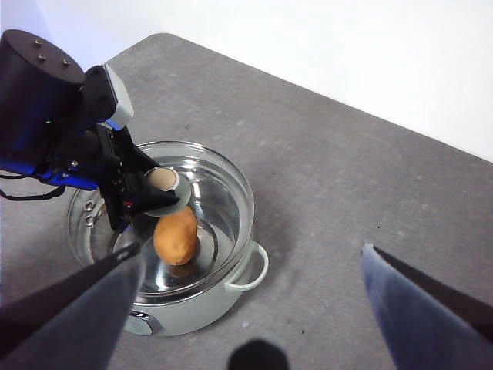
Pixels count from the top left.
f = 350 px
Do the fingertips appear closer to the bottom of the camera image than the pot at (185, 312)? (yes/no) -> No.
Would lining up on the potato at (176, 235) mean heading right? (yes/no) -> no
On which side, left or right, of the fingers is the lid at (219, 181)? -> From what I can see, left.
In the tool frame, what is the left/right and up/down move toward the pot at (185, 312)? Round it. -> Just 3 inches left and 9 inches down.
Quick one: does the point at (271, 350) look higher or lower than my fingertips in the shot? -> In the shot, the point at (271, 350) appears lower than the fingertips.
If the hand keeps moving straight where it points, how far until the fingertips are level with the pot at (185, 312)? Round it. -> Around 9 inches forward.
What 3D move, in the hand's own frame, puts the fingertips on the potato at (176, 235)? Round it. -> You'd move 4 inches left, 7 inches down and 13 inches forward.
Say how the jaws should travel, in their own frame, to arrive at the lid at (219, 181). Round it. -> Using the gripper's own axes, the move from the fingertips to the lid at (219, 181) is 2 inches left, 5 inches down and 15 inches forward.
